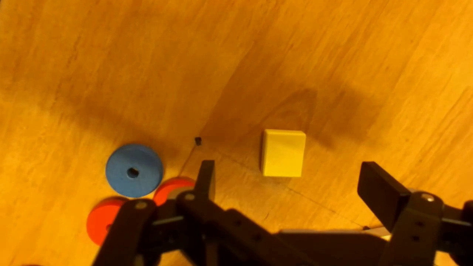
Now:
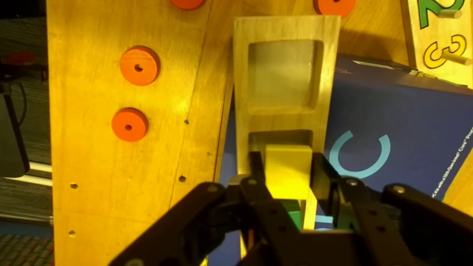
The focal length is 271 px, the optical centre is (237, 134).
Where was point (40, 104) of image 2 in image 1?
out of view
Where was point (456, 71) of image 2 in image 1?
out of view
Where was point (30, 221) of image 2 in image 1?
out of view
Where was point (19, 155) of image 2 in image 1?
out of view
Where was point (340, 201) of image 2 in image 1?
on the gripper
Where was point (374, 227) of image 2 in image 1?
on the gripper
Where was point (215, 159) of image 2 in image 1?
out of view
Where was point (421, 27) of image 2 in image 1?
out of view
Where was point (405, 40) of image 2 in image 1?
out of view
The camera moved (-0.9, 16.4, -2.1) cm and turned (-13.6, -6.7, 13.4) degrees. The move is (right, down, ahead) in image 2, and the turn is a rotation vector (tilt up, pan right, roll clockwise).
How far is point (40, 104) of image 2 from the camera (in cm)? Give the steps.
In image 1: out of view, so can't triangulate
Depth ≈ 118.7 cm
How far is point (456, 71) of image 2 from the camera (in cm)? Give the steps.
In image 1: out of view, so can't triangulate
Depth ≈ 27.9 cm
